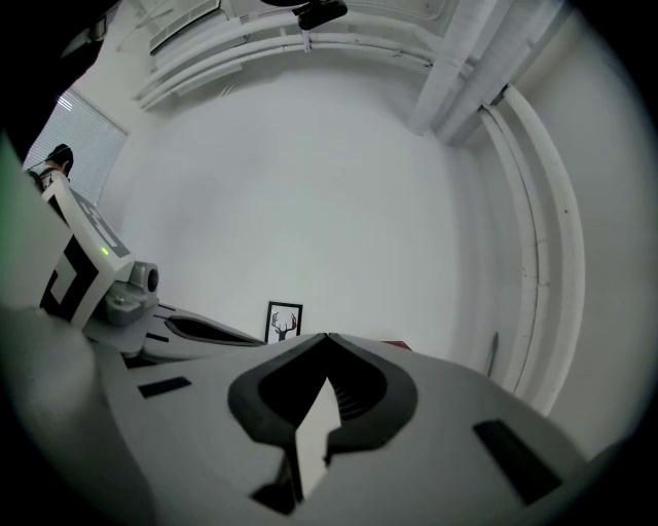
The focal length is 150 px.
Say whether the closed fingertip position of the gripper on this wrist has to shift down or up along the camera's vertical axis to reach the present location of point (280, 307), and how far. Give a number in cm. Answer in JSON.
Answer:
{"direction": "down", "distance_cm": 15.7}

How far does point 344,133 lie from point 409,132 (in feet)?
1.373

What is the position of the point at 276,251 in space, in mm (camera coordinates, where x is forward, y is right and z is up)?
(685, -253, 40)

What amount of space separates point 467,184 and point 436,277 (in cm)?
63.7

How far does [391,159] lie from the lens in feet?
2.371

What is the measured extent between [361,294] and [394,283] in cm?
15.8

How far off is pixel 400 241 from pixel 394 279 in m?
0.178

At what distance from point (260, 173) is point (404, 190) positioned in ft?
2.488

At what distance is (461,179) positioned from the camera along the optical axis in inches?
27.96

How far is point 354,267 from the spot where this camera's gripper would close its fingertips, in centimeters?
57.6

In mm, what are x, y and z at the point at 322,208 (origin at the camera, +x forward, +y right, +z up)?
(701, -42, 243)

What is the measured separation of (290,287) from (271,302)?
110 mm

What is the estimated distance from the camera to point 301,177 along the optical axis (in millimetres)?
718

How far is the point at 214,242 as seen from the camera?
2.280ft

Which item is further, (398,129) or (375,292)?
(398,129)

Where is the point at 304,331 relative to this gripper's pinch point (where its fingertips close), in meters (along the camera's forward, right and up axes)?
(0.541, -0.110, -0.265)

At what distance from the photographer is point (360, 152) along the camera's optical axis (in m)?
0.728

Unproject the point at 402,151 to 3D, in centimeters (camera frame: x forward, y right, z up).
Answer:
(72.8, 40.4, 61.6)

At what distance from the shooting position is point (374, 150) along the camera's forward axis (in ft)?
2.393

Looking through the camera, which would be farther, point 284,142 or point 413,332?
point 284,142

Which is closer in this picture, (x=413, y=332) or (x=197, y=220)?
(x=413, y=332)

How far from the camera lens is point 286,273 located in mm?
675

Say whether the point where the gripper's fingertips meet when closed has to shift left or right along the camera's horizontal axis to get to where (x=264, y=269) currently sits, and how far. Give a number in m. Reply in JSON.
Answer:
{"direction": "left", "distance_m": 0.298}

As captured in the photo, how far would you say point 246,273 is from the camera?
677 mm

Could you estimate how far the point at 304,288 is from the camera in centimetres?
66.8
